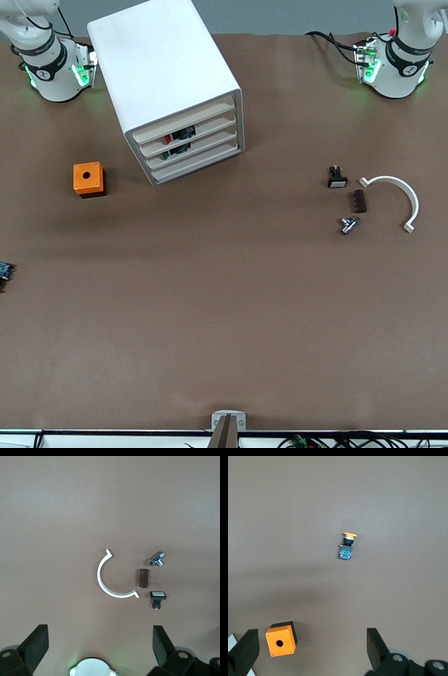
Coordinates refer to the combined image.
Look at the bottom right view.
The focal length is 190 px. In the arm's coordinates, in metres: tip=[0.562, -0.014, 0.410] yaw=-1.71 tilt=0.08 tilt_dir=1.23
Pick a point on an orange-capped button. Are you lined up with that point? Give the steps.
Orange-capped button: at (347, 546)
Where the gripper would land: (330, 570)
Offset right in the image: about 0.051 m
Offset up in the image: about 0.074 m
Image right, in the arm's axes = (cos(yaw), sin(yaw)) = (cos(-1.71), sin(-1.71)) = (-0.139, -0.990)
Image up, in the arm's axes = (-sin(yaw), cos(yaw)) = (0.990, -0.139)
Move = offset right * image right + offset up * image up = 0.051 * (-0.139, -0.990) + 0.074 * (0.990, -0.139) = (0.066, -0.061) m
Goal = tip + move = (0.562, -0.014) + (0.066, -0.061) = (0.628, -0.075) m
Length of the move = sqrt(0.066^2 + (-0.061)^2) = 0.090 m
Lined up (within 0.02 m)? 0.090 >= 0.02, so no
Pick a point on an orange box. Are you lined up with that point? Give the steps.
Orange box: at (281, 639)
Where the gripper would land: (330, 570)
Offset right in the image: about -0.145 m
Offset up in the image: about -0.199 m
Image right, in the arm's axes = (cos(yaw), sin(yaw)) = (cos(-1.71), sin(-1.71)) = (-0.139, -0.990)
Image up, in the arm's axes = (-sin(yaw), cos(yaw)) = (0.990, -0.139)
Move = offset right * image right + offset up * image up = -0.145 * (-0.139, -0.990) + (-0.199) * (0.990, -0.139) = (-0.177, 0.171) m
Goal = tip + move = (0.562, -0.014) + (-0.177, 0.171) = (0.385, 0.157) m
Length of the move = sqrt((-0.177)^2 + 0.171^2) = 0.246 m
Lined up (within 0.02 m)? 0.246 >= 0.02, so no
